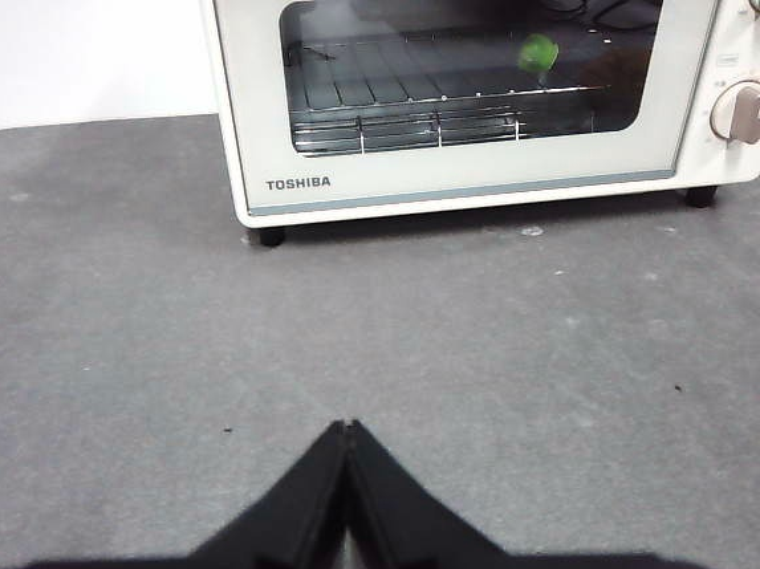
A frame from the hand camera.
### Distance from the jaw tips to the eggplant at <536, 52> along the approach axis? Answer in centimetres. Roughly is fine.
29 cm

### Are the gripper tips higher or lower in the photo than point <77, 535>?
higher

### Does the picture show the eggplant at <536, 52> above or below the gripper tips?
above

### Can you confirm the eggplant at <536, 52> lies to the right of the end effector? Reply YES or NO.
YES

